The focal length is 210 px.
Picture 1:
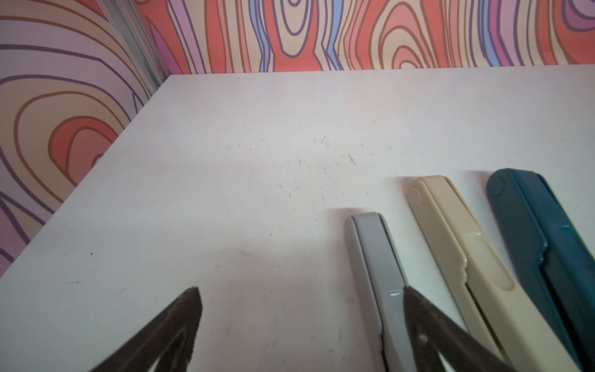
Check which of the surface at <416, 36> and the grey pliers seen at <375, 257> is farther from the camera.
The surface at <416, 36> is deeper.
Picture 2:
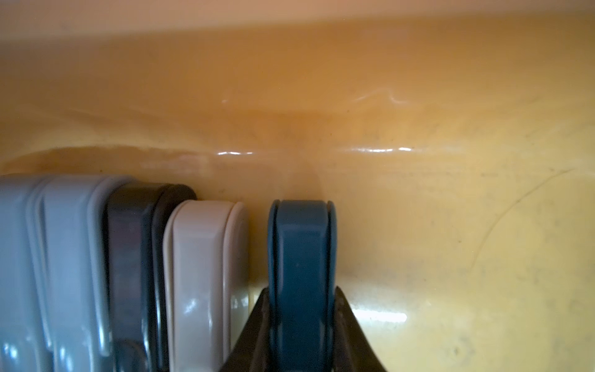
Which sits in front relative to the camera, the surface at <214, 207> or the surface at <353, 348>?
The surface at <353, 348>.
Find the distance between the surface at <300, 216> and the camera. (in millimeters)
80 mm.
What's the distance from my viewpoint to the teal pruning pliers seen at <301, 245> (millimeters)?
Approximately 78 mm.
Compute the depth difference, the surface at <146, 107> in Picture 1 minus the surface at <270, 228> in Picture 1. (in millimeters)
140 mm behind.
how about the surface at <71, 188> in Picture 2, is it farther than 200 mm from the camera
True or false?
false
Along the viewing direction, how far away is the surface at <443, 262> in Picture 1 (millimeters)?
I'd say 156 mm.
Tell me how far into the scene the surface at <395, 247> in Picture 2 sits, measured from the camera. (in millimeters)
Maybe 111 mm.
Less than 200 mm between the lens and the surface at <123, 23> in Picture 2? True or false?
true
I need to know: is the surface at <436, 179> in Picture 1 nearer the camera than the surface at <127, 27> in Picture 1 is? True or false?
true
